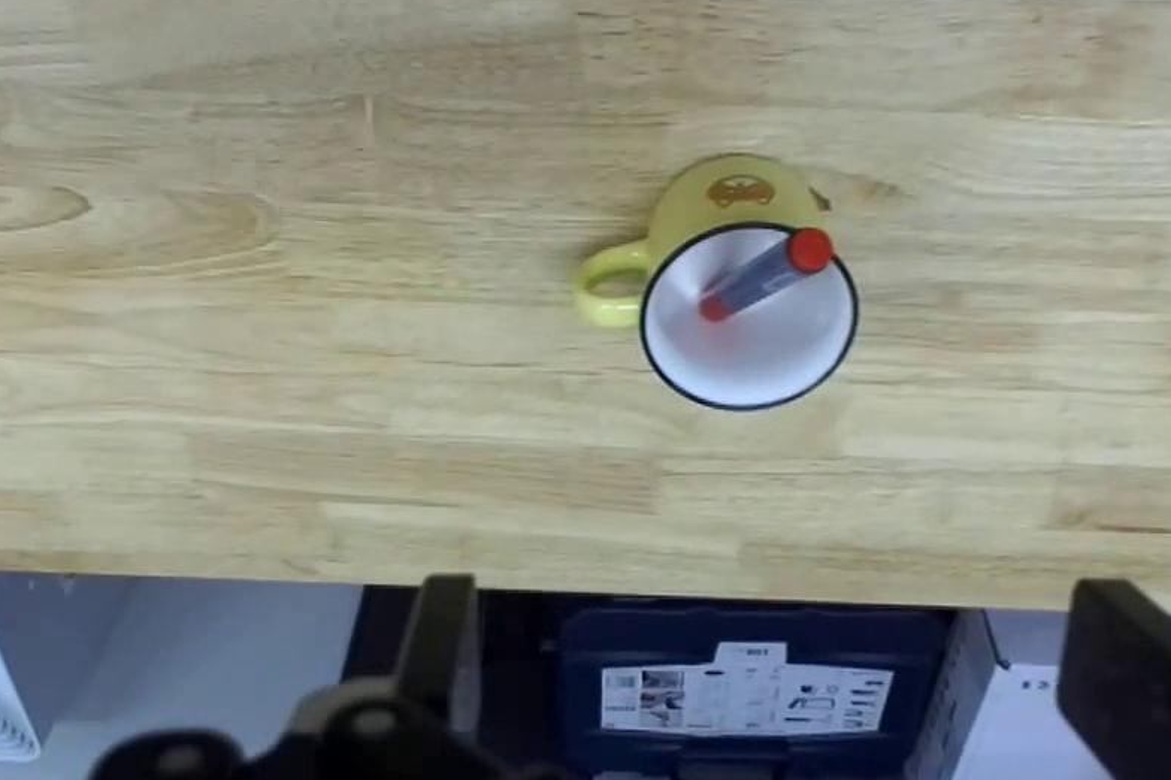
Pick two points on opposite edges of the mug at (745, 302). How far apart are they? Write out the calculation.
True span ~ 11.5 cm
Endpoints: (655, 206), (820, 383)
Span in pixels = sqrt((820 - 655)**2 + (383 - 206)**2) = 242 px
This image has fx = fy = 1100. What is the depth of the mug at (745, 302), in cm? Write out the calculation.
Depth = focal length * true span / span in pixels = 1100 * 11.5 / 242 = 52.3 cm
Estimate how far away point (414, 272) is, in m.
0.584
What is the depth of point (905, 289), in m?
0.575
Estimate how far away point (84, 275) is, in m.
0.594
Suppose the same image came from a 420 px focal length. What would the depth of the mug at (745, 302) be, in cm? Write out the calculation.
Depth = focal length * true span / span in pixels = 420 * 11.5 / 242 = 20.0 cm
